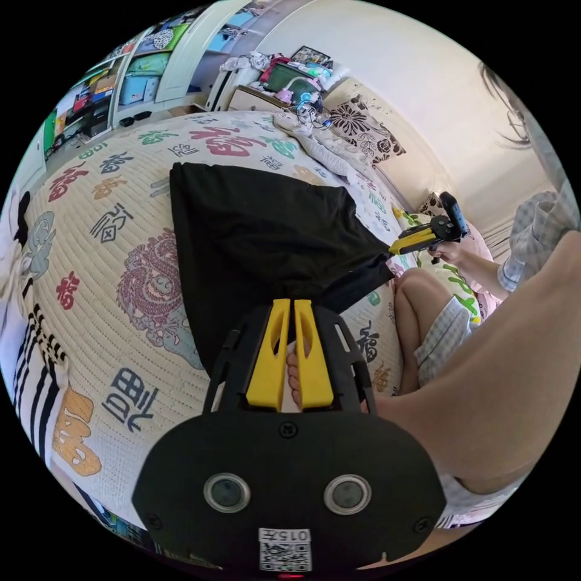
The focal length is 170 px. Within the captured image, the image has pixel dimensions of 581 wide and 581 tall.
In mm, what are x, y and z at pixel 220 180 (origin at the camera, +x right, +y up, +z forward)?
(-125, 200, 237)

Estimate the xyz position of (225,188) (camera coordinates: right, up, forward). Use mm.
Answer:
(-111, 176, 233)

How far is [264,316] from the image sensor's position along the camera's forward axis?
10.2cm

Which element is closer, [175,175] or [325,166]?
[175,175]

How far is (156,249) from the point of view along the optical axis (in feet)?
0.533

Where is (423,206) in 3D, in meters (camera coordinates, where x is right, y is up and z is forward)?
(1.171, 0.803, 1.116)

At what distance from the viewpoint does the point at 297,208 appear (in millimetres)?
308

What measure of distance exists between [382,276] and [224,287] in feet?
1.205

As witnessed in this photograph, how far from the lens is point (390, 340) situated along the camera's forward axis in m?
0.367

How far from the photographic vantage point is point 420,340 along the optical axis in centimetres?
35.2

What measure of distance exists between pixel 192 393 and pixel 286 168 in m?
0.519

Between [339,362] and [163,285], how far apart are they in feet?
0.631

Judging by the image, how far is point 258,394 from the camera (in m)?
0.062

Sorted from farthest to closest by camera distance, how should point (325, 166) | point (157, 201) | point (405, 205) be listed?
point (405, 205)
point (325, 166)
point (157, 201)

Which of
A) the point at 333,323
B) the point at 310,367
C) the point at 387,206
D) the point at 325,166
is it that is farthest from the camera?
the point at 387,206

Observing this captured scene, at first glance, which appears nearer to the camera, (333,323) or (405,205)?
(333,323)

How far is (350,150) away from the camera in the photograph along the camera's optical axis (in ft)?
2.546

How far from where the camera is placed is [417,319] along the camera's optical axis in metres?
0.372

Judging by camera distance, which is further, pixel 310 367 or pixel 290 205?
pixel 290 205

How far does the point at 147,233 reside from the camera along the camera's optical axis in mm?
159

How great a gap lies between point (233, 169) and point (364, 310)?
382 mm

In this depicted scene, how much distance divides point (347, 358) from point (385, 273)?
0.405 m

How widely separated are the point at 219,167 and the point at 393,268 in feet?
1.807
